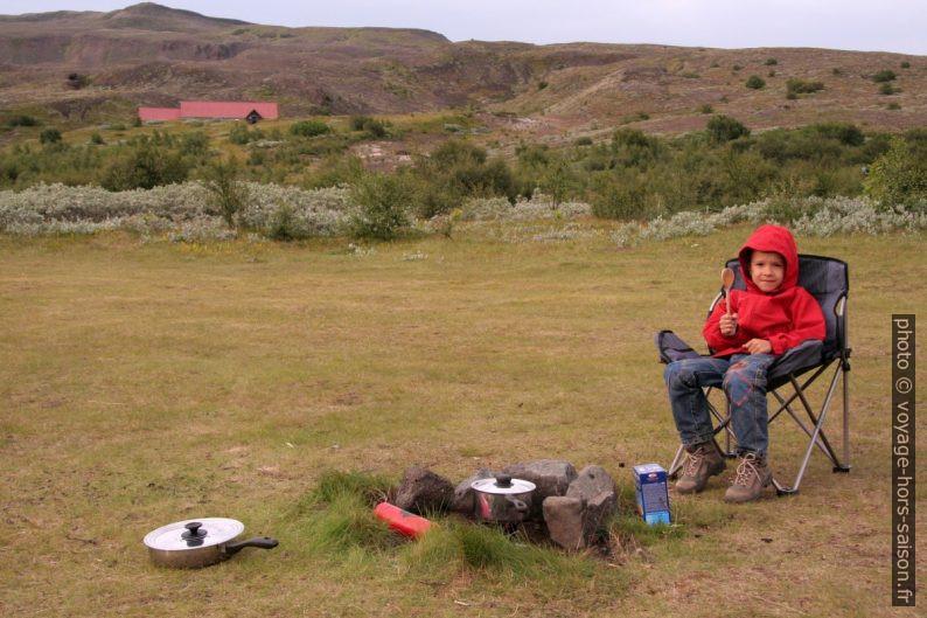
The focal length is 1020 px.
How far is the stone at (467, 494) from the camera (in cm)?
455.5
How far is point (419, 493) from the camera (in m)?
4.53
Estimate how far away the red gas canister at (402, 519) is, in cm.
428.5
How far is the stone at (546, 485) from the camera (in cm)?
458.6
